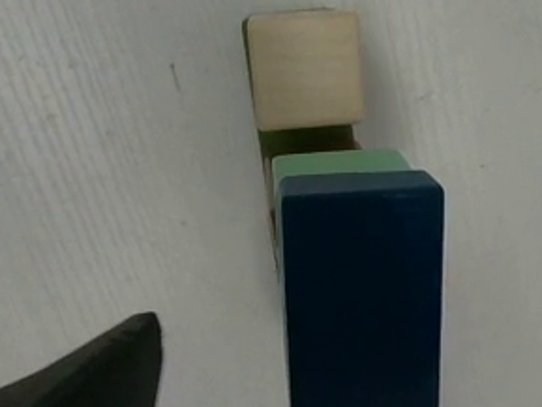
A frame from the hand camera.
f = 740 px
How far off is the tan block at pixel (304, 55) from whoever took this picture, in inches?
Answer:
7.6 in
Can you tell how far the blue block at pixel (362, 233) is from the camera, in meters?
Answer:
0.143 m
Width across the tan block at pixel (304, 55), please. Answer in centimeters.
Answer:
2.8 cm
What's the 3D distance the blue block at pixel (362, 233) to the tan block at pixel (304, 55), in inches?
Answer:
2.7 in
